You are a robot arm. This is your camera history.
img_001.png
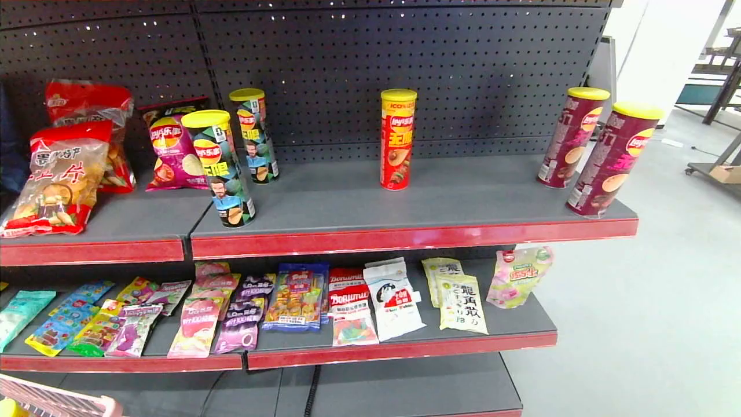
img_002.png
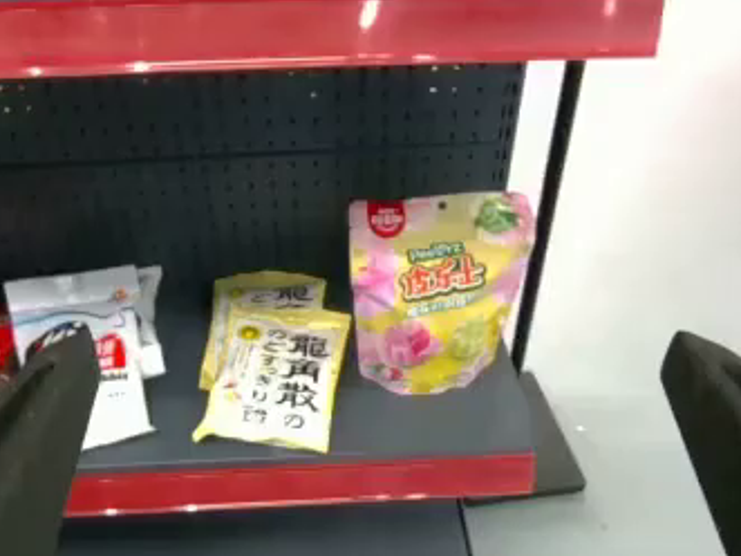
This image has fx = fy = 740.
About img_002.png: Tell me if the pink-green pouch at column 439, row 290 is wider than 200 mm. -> No.
